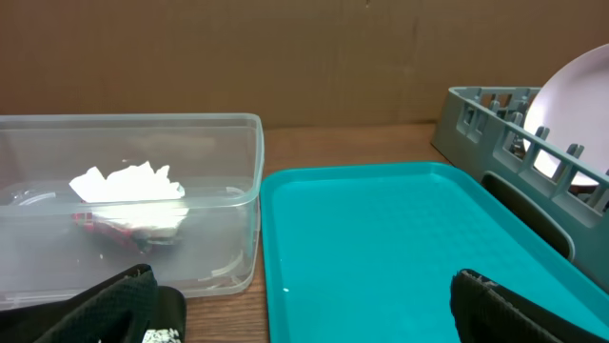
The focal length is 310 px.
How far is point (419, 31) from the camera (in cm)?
56.5
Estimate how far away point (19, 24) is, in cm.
47.0
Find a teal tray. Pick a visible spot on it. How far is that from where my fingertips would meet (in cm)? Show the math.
Where the fingertips would meet: at (303, 281), depth ≈ 9.5 cm
Teal tray: at (381, 249), depth ≈ 33.6 cm
Forward = object depth - fingertip depth = 33.6 - 9.5 = 24.1 cm
Right of the fingertips ≈ 8.2 cm
Down from the fingertips ≈ 5.0 cm
Straight-line distance = √(forward² + right² + down²) = √(24.1² + 8.2² + 5.0²) = 25.9 cm
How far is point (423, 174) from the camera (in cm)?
47.1
